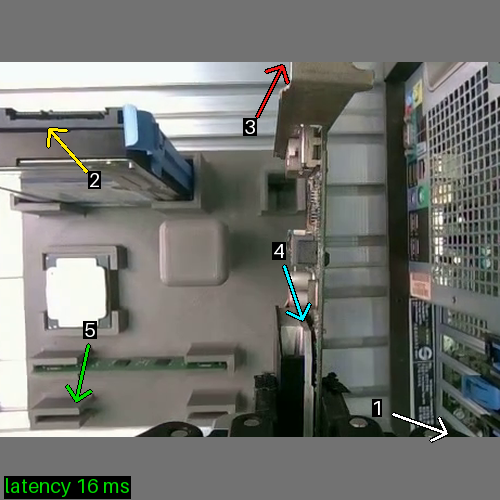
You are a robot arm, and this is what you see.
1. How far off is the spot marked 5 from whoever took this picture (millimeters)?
319 millimeters
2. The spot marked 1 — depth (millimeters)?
97 millimeters
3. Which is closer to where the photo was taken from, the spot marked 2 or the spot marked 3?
The spot marked 2
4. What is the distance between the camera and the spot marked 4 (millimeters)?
144 millimeters
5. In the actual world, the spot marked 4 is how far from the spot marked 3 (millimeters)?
249 millimeters
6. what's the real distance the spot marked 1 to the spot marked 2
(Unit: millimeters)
177 millimeters
